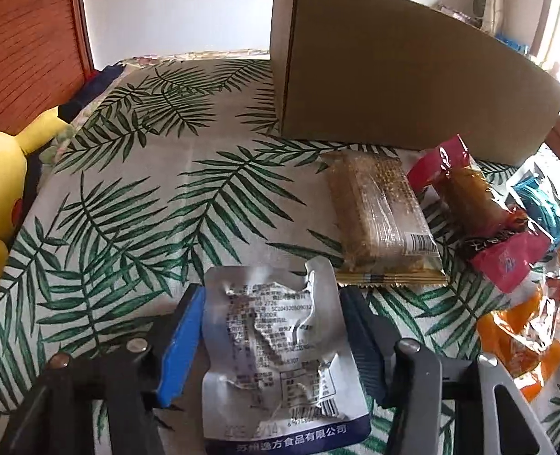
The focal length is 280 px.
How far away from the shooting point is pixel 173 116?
221 mm

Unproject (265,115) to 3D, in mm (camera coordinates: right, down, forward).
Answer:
(-12, -97, 230)

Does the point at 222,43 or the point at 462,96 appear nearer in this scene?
the point at 462,96

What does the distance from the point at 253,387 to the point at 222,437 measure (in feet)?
0.08

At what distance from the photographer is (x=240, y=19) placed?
4.891ft

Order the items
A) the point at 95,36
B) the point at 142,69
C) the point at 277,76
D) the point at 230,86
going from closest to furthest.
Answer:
the point at 277,76 → the point at 230,86 → the point at 142,69 → the point at 95,36

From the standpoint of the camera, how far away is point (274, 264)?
0.14 meters

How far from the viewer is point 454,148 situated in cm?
17.4

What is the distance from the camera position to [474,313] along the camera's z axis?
0.13 m

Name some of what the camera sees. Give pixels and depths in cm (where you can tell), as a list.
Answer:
- blue bottom band (287, 442)
- red-wrapped snack (484, 211): 14.3 cm
- brown cracker pack (383, 216): 13.9 cm
- cardboard box (397, 79): 16.4 cm

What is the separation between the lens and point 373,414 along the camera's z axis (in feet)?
0.32

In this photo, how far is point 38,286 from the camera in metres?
0.11

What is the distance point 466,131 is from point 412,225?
0.464 ft

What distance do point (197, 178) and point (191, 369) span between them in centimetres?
11.7

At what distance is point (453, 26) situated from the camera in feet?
0.41

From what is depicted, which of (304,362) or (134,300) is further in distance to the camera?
(134,300)

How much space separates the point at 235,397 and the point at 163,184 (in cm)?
13.4

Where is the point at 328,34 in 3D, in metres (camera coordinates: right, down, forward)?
(0.030, -0.116, 0.139)
